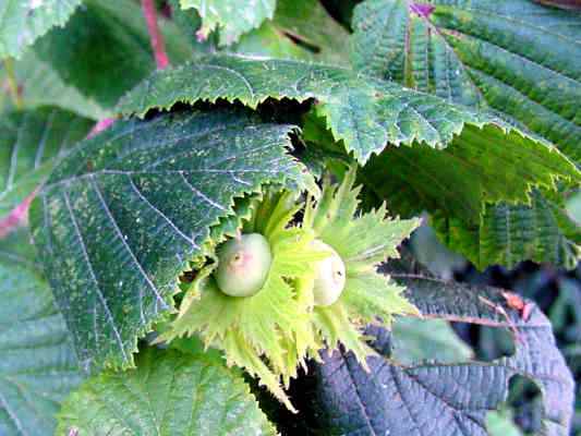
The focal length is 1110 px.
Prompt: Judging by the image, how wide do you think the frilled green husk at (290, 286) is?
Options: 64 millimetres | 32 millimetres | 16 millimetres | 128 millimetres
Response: 64 millimetres

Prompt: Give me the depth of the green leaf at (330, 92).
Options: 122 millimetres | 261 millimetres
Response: 261 millimetres

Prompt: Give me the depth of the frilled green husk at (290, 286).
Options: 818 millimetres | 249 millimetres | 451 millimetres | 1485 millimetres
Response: 249 millimetres

